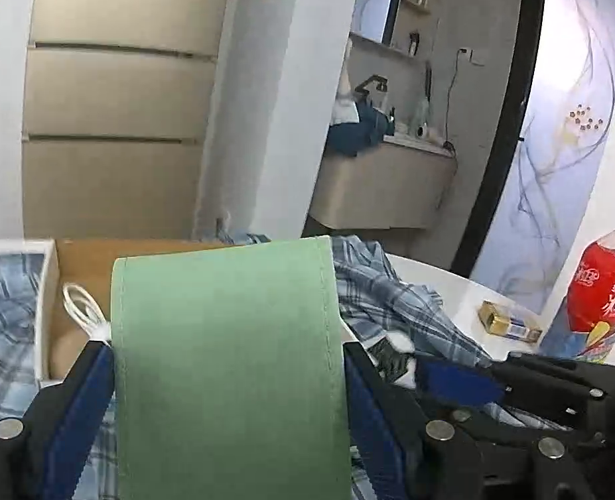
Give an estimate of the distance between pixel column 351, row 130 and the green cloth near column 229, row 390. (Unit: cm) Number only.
146.2

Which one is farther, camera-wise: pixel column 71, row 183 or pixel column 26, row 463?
pixel column 71, row 183

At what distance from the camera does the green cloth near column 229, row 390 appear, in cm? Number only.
10.9

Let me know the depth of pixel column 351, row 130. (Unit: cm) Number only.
147.7

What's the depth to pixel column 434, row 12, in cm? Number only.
199.9

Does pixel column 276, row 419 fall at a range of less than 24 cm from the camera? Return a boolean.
True

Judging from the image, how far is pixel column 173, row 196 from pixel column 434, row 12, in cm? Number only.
187.5

